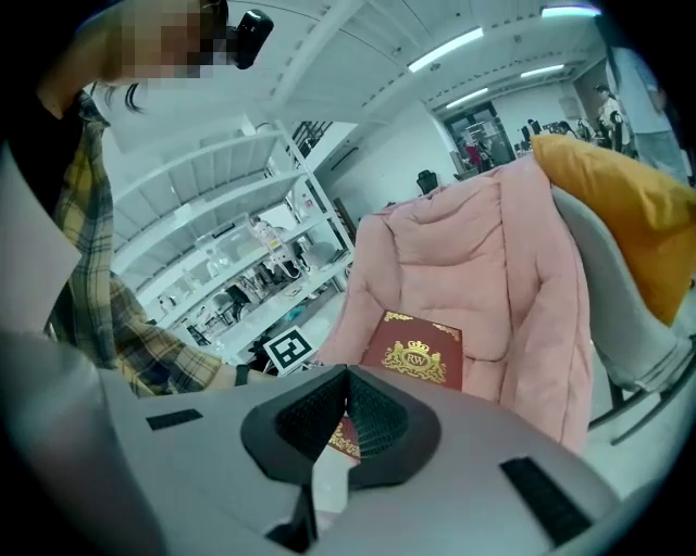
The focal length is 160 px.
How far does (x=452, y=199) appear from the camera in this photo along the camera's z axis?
38.4 cm

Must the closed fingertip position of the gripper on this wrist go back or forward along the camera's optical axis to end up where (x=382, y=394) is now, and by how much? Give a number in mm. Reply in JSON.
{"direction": "back", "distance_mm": 33}

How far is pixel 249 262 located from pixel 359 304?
0.787 m

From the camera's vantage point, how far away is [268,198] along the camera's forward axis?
1.289 m

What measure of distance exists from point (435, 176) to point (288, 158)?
3596 millimetres

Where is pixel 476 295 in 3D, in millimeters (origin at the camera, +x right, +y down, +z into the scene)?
(357, 35, 383)

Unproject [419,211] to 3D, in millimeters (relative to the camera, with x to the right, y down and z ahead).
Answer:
(226, -225, 465)

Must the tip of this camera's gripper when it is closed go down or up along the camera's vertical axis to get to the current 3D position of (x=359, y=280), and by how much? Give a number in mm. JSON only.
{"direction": "up", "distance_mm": 61}

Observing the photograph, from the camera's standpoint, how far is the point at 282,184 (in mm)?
1160

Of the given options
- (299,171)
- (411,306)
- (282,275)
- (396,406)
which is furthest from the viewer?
(282,275)

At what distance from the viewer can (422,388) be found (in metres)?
0.078

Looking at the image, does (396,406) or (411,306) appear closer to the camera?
(396,406)

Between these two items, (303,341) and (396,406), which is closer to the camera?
(396,406)

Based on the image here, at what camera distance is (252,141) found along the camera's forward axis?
3.130 feet

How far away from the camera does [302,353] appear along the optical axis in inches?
9.06

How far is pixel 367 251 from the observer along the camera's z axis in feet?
1.944

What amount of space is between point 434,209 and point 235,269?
3.452ft

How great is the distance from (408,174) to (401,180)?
24.7 cm

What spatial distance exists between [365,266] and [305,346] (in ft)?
1.312

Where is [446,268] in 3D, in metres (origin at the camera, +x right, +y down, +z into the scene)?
(0.307, -0.044, 0.461)

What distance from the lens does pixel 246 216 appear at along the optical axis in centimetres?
101.2

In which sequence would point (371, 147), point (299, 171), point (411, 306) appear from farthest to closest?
point (371, 147) → point (299, 171) → point (411, 306)

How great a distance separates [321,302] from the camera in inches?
74.87

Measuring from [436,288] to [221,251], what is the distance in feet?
4.105

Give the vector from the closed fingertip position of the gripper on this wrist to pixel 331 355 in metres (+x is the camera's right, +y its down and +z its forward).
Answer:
(-0.038, 0.157, 0.345)

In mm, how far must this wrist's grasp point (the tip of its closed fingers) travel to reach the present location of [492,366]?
457
